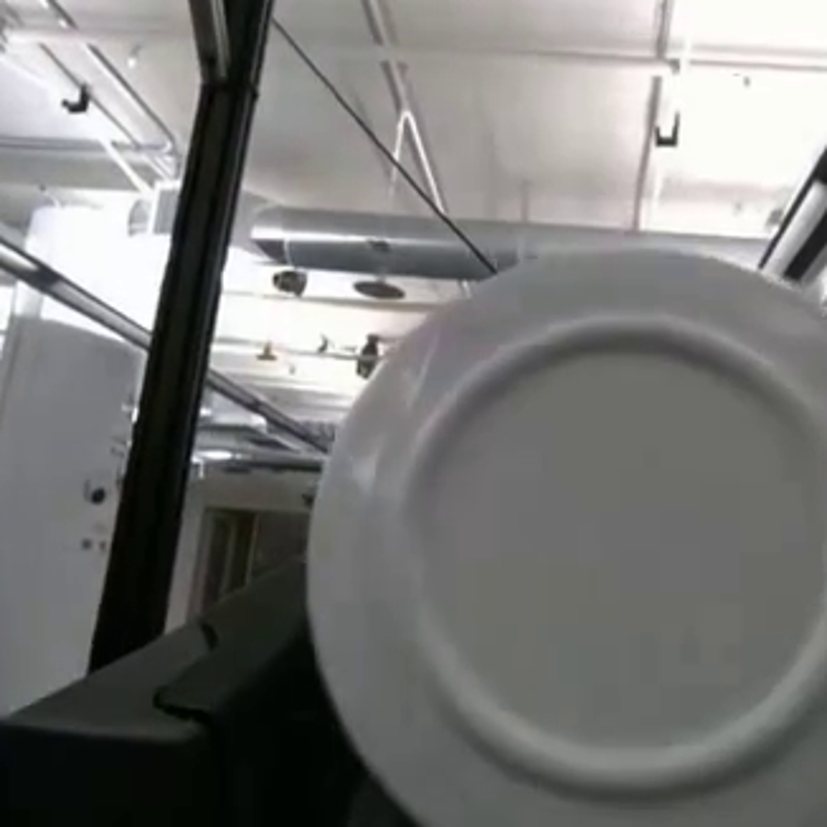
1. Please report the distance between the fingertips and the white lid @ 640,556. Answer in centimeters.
5.0 centimeters
